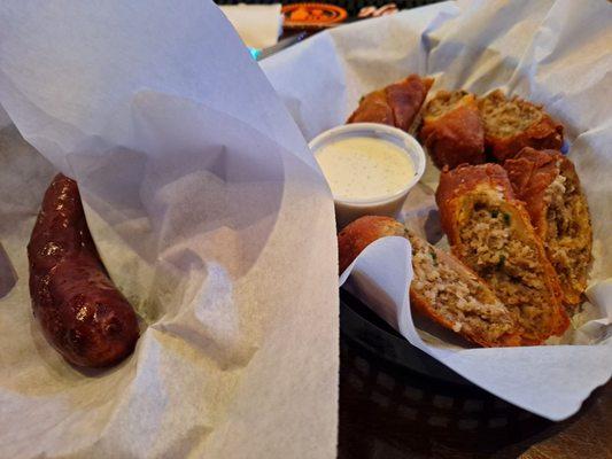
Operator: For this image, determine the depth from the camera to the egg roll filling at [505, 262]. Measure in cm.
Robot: The range from the camera to the egg roll filling at [505, 262] is 43.7 centimeters.
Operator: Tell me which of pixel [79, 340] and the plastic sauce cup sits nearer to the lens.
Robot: Of pixel [79, 340] and the plastic sauce cup, the shallower in depth is pixel [79, 340].
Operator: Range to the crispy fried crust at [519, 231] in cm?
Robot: The camera sees the crispy fried crust at [519, 231] at a depth of 43.9 centimeters.
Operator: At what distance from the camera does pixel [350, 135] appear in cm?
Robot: The estimated depth of pixel [350, 135] from the camera is 51.9 centimeters.
